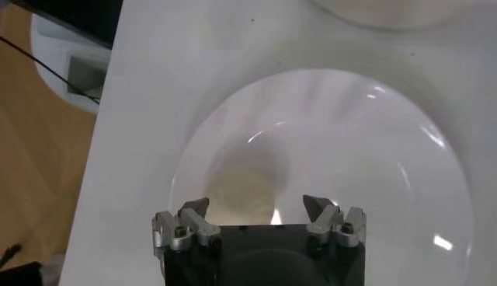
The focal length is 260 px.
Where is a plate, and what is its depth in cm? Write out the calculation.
Location: (318, 133)
Edges: (207, 119), (472, 221)
Size in pixels = √((472 − 207)² + (221 − 119)²) = 284 px
Actual size ≈ 29.8 cm
Depth = focal length × actual size / size in pixels = 260 × 29.8 / 284 = 27.3 cm
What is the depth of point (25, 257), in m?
1.089
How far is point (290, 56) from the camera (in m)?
0.297
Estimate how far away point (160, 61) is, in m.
0.302
